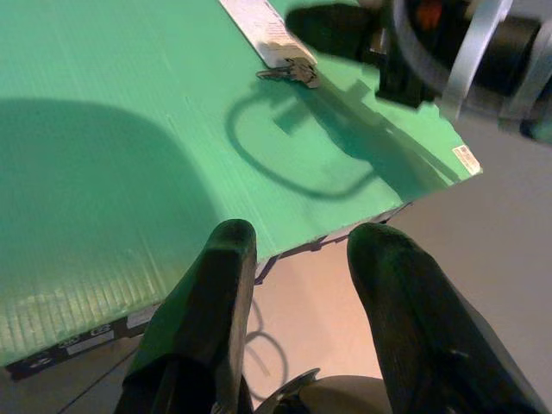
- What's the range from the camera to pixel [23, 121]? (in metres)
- It's about 0.153 metres away.
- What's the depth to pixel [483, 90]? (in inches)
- About 6.6 inches from the camera.
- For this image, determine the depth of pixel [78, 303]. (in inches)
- It's 5.2 inches away.
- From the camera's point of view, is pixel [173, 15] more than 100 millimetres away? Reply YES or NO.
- YES
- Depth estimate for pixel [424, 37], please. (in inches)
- Pixel [424, 37] sits about 6.5 inches away.
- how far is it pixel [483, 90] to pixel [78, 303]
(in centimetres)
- My estimate is 20.0 centimetres.
